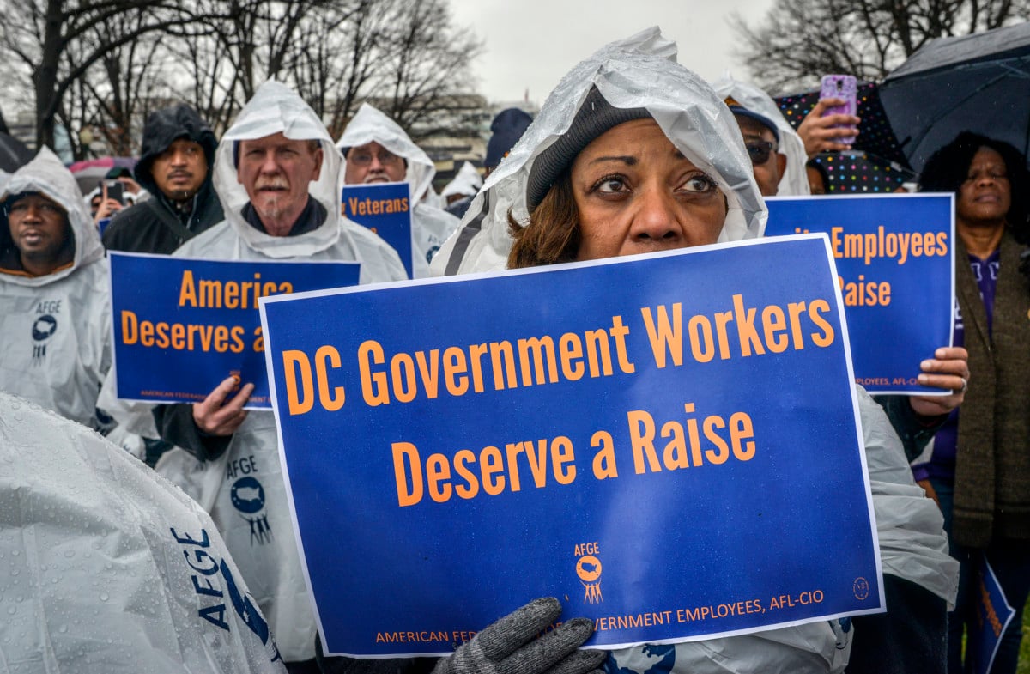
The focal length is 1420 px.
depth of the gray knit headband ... 1.47 meters
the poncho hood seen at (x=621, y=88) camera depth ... 1.42 meters
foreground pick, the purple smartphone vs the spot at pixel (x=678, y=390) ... The spot at pixel (x=678, y=390)
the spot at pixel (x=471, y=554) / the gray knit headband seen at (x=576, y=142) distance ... 0.45 meters
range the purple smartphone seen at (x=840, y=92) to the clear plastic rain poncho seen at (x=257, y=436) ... 1.10 meters
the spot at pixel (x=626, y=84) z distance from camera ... 1.42 meters
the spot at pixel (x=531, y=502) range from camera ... 1.31 meters
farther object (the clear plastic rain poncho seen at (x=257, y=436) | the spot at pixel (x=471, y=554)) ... The clear plastic rain poncho seen at (x=257, y=436)
